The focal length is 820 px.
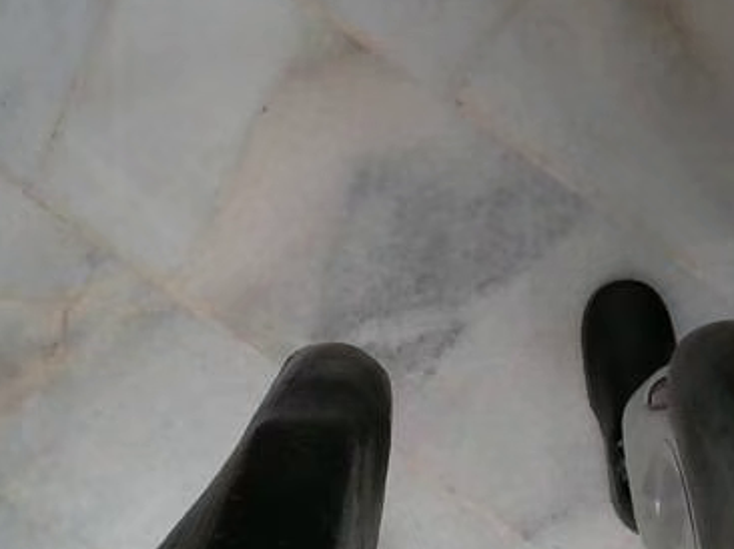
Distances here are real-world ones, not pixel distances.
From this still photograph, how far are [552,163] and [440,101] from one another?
9.9 centimetres

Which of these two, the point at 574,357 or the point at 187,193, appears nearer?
the point at 574,357

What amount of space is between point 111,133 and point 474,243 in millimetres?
308

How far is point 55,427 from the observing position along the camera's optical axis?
723mm

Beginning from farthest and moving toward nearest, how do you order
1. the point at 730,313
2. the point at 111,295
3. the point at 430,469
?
the point at 111,295, the point at 430,469, the point at 730,313

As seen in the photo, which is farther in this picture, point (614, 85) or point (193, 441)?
point (193, 441)

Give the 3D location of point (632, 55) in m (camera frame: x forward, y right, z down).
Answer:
(0.603, 0.199, -0.165)

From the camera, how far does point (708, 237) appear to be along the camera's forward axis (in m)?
0.592

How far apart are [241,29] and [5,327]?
32.0 centimetres

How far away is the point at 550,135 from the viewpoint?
617mm

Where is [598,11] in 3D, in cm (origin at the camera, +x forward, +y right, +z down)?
(60.9, 17.4, -19.8)

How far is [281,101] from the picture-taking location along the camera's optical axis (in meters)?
0.665

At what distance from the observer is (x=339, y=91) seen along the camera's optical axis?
0.654 metres

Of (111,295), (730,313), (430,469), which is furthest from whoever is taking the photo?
(111,295)

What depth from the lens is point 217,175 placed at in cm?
67.9

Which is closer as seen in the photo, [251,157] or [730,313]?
[730,313]

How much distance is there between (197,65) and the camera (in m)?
0.681

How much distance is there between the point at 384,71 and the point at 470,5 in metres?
0.082

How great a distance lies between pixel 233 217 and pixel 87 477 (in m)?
0.260

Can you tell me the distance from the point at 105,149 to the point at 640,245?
43.5 cm

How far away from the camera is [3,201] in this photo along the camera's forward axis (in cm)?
72.5

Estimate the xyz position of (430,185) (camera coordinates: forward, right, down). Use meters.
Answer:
(0.639, 0.050, -0.069)

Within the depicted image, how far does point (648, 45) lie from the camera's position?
0.600m
